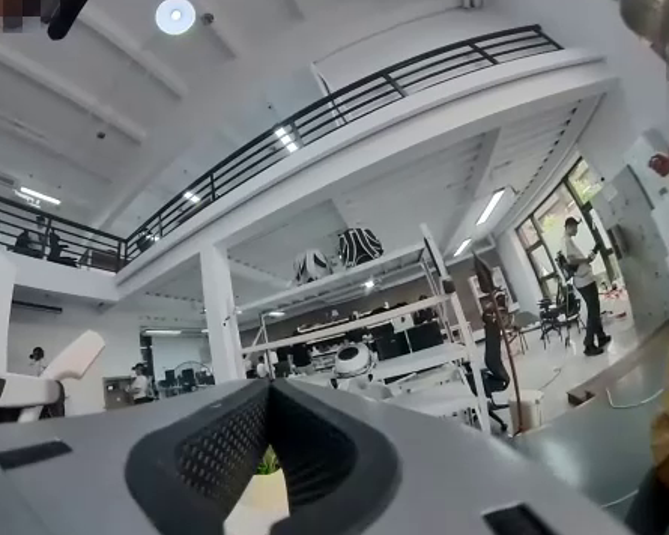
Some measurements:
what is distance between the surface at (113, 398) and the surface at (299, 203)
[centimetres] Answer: 506.0 centimetres
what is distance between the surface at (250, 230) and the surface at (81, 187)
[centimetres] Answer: 630.3 centimetres
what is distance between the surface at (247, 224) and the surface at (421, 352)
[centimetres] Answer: 205.3 centimetres
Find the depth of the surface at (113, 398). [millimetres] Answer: 2677 millimetres
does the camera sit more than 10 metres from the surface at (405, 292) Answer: no
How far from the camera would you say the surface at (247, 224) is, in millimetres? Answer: 2133 millimetres
